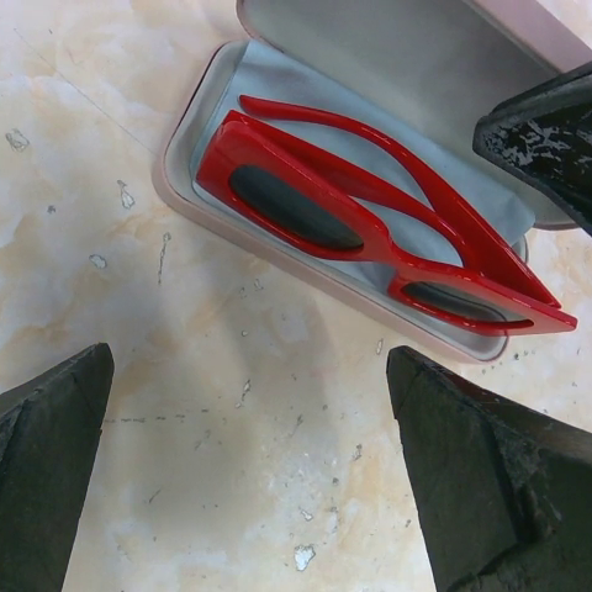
sideways offset the lid @ (406, 58) vs gripper
(1) 5 cm to the left (2) 5 cm to the right

(2)

what's the side-to-side gap from the fingers to the case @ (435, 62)
(1) 6 cm to the left (2) 6 cm to the right

(2)

How far away from the viewer does the lid @ (406, 58) sit?
(1) 31 cm (2) 16 cm

(2)

